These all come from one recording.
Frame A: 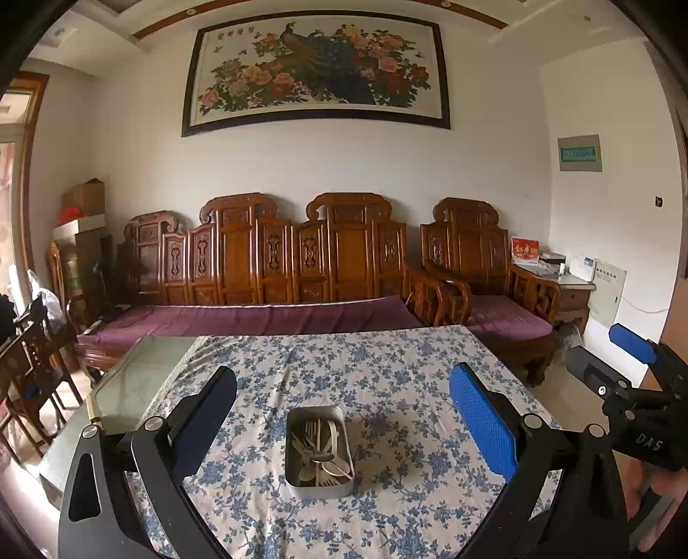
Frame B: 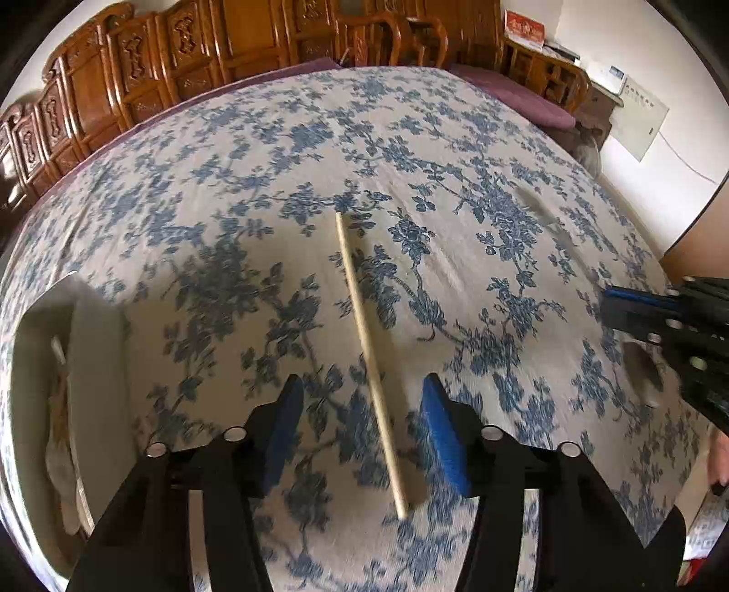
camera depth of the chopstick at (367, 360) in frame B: 0.15 m
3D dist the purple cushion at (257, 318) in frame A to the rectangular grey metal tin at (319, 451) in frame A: 0.98 m
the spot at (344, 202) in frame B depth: 0.20 m
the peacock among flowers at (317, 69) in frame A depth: 1.25 m
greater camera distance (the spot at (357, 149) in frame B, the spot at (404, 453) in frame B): the spot at (357, 149) in frame B
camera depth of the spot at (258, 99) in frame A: 1.29 m
